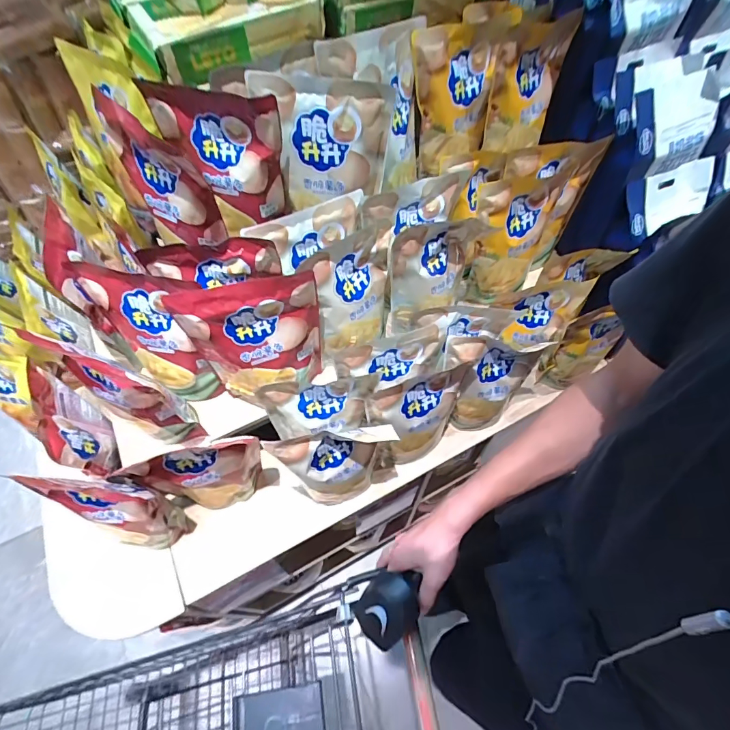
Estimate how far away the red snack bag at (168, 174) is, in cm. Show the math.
Edges: (95, 87), (192, 245)
Actual size ≈ 26.2 cm
Size in pixels = √((192 − 95)² + (245 − 87)²) = 185 px
Focal length ≈ 410 px
Depth = focal length × actual size ÷ size in pixels = 410 × 26.2 ÷ 185 = 58.1 cm
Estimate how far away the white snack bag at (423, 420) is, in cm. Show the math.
Edges: (367, 402), (466, 371)
Actual size ≈ 18.5 cm
Size in pixels = √((466 − 367)² + (402 − 371)²) = 104 px
Depth = focal length × actual size ÷ size in pixels = 410 × 18.5 ÷ 104 = 72.9 cm
